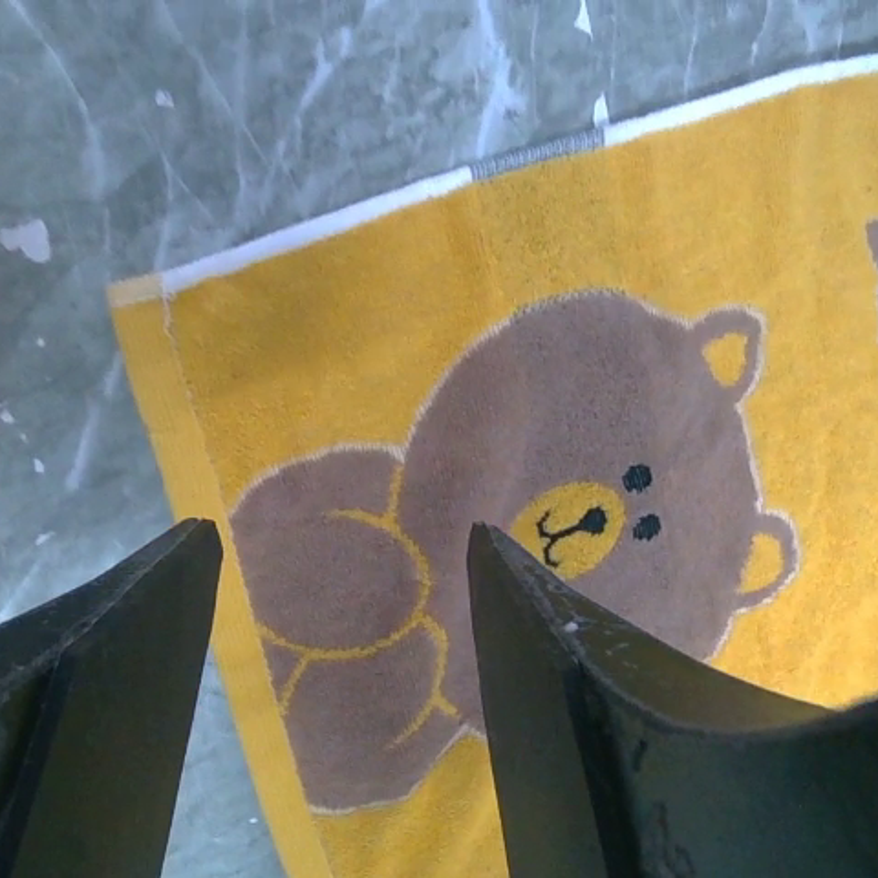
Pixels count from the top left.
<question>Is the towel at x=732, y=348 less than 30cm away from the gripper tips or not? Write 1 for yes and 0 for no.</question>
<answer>1</answer>
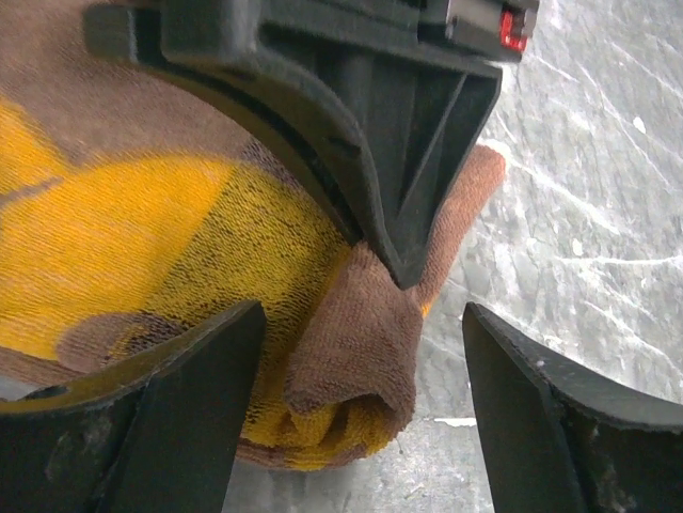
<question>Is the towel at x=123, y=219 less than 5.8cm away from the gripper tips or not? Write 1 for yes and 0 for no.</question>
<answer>0</answer>
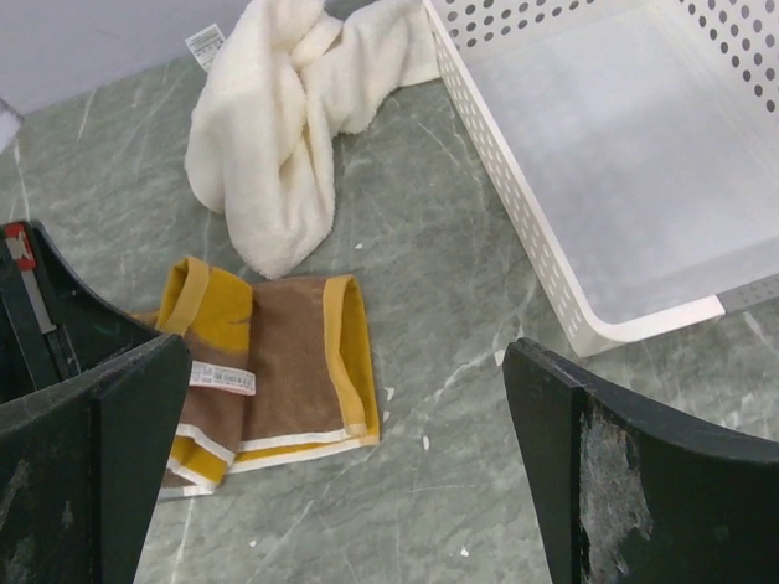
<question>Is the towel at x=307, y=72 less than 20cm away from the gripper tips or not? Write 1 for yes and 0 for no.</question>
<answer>0</answer>
